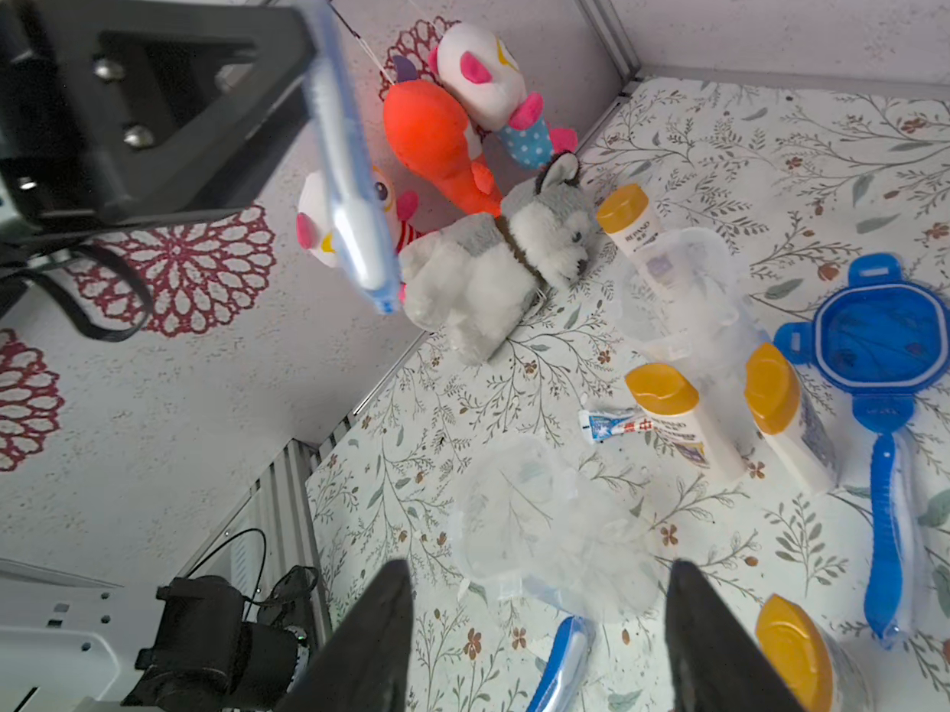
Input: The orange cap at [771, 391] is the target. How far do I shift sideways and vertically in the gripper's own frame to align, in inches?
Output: You'd move 4.6 in right and 2.6 in down.
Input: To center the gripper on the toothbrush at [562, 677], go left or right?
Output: For the toothbrush at [562, 677], it's right.
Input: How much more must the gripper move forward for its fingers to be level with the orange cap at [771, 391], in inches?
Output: About 6.0 in.
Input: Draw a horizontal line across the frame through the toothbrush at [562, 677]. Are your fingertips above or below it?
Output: In the frame, the fingertips are above the toothbrush at [562, 677].
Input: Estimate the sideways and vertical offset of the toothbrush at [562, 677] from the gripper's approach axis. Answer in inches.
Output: The gripper should go 0.6 in right and 11.2 in down.
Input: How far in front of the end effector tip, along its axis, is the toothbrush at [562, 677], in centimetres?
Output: About 14.4 cm, forward only.
